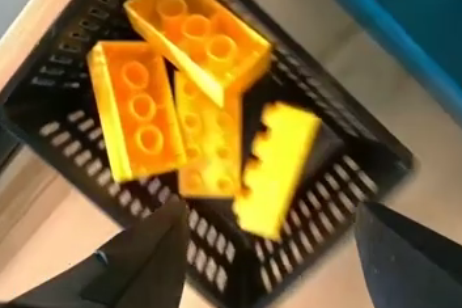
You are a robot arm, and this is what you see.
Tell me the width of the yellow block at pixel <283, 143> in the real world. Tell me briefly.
About 1.0 inches across.
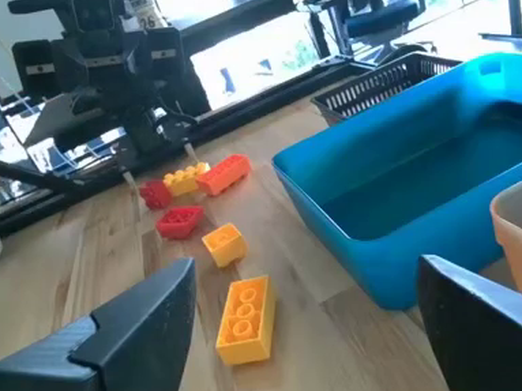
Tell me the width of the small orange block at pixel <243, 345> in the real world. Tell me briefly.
About 1.4 inches across.
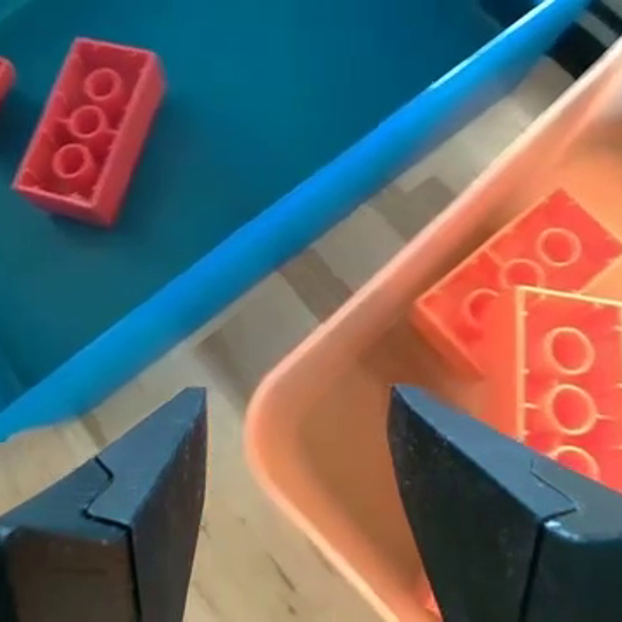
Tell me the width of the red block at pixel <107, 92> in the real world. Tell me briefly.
About 1.5 inches across.
